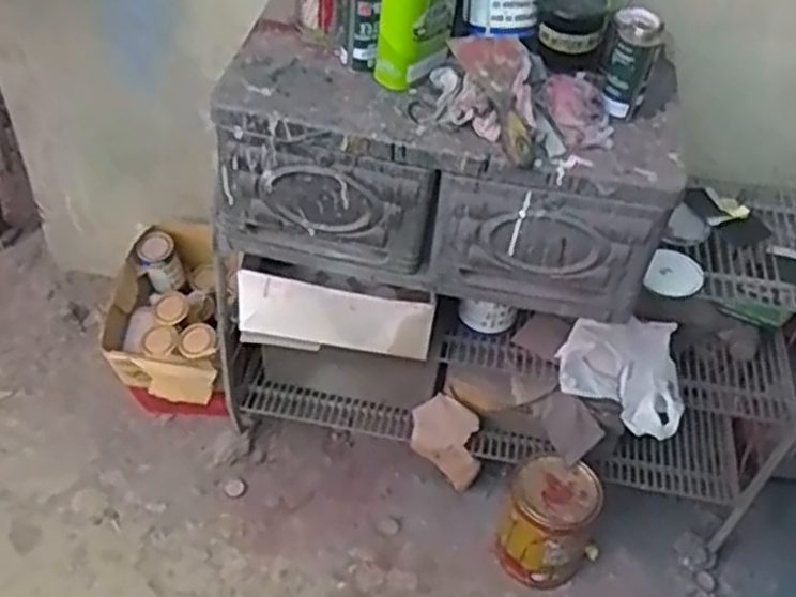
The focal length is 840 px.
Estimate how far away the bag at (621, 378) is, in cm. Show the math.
Endpoints: (558, 380), (678, 380)
Real span ≈ 19.3 cm
Apparent span = 678 - 558 = 120 px
Depth = focal length × real span / apparent span = 840 × 19.3 / 120 = 135.1 cm
